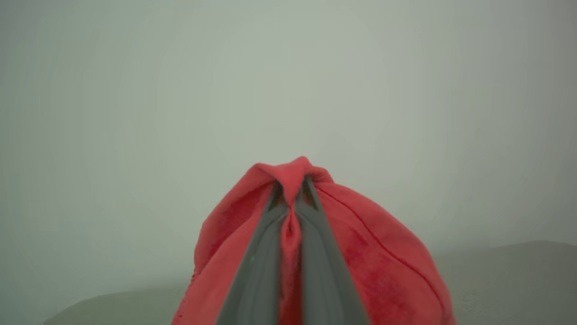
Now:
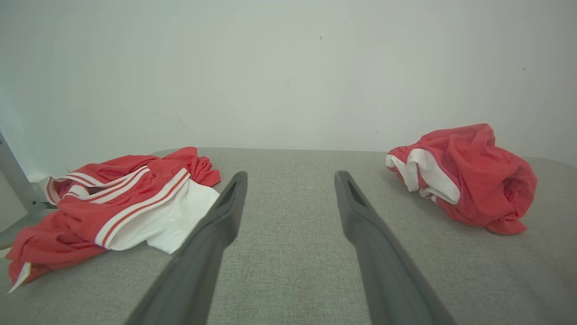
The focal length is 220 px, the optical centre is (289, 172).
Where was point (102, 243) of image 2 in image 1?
out of view
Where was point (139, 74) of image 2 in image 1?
[66, 188]
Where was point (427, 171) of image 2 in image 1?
out of view
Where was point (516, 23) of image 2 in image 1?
[486, 115]
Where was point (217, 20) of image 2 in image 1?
[166, 127]
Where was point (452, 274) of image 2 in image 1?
out of view
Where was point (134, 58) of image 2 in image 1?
[59, 170]
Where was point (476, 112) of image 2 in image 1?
[464, 204]
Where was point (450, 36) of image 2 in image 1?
[425, 132]
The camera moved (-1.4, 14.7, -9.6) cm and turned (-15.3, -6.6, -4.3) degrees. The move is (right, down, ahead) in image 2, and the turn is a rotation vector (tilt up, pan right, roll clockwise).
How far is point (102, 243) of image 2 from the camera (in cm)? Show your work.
Same point in image 1: out of view, so can't triangulate
Depth ≈ 22.5 cm
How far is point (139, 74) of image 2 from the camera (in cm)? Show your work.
Same point in image 1: (66, 188)
Lens distortion: too large to triangulate
Depth ≈ 59.9 cm
